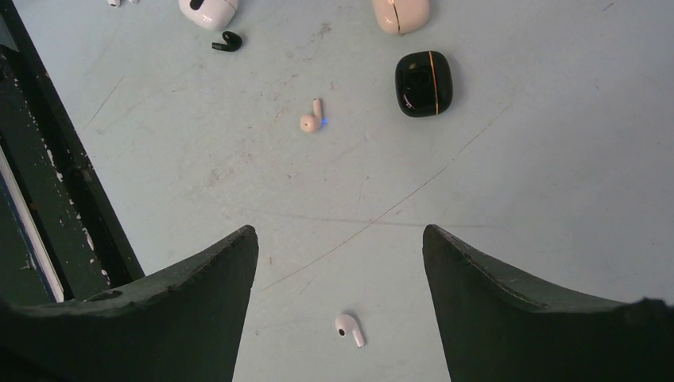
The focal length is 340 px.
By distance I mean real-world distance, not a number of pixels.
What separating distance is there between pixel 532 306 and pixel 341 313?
23.9 centimetres

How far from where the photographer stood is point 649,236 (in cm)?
25.5

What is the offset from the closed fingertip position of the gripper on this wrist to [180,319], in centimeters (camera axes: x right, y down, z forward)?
(-3.7, 1.2, -7.0)

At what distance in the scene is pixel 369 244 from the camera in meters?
0.288

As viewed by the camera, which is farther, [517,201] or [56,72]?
[56,72]

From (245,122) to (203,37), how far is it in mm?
101

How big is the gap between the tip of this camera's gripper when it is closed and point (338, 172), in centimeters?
15.3

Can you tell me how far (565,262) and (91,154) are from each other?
0.443 metres

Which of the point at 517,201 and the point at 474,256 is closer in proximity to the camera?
the point at 474,256

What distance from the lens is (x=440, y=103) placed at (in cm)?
27.0

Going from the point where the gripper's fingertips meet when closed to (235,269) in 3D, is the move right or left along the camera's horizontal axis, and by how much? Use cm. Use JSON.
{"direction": "left", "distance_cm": 3.6}

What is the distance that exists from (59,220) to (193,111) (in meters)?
0.176

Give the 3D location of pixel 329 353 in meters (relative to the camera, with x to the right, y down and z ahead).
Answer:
(-0.009, 0.135, 0.284)

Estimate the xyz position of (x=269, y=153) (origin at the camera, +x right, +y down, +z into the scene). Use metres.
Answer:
(-0.064, -0.035, 0.311)

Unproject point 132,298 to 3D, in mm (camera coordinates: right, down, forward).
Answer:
(-45, 23, 74)

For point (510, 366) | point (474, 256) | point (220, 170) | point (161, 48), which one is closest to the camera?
point (510, 366)

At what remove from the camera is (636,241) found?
256 mm

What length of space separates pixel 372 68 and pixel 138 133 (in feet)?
0.772

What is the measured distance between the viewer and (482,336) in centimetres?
8.7

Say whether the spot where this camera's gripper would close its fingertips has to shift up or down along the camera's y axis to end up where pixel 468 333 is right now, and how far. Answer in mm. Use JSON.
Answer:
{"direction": "down", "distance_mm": 22}

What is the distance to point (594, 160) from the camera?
0.873 feet

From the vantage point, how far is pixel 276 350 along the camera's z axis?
29.2 centimetres

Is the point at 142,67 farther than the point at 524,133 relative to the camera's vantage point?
Yes

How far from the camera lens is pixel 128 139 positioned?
1.105 ft

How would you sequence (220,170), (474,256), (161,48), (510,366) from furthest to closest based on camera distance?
1. (161,48)
2. (220,170)
3. (474,256)
4. (510,366)

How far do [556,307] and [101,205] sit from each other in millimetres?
394

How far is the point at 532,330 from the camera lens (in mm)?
63
